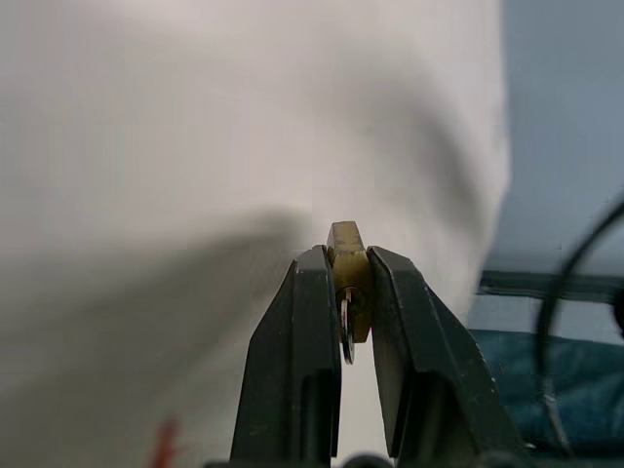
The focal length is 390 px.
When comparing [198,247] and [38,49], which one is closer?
[38,49]

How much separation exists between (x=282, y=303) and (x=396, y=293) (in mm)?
22

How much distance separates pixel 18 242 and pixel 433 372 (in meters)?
0.072

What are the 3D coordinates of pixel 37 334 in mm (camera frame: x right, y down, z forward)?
(-49, 18, 67)

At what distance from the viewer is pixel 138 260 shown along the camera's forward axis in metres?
0.078

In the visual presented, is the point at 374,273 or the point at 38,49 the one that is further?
the point at 374,273

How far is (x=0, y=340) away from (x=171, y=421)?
0.034 m

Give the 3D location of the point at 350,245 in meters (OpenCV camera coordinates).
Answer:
(0.010, 0.003, 0.098)

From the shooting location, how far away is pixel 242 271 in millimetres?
100

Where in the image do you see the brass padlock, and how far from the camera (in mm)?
[345,245], 98 mm

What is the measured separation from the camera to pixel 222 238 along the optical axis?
9.4 centimetres

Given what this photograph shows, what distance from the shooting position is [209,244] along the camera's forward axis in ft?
0.298

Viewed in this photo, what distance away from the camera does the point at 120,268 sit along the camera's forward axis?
0.249 feet

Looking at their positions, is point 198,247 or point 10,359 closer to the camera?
point 10,359

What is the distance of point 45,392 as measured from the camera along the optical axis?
6.9cm

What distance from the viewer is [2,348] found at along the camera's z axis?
0.064m

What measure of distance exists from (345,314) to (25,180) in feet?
0.217

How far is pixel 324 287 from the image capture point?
0.247ft
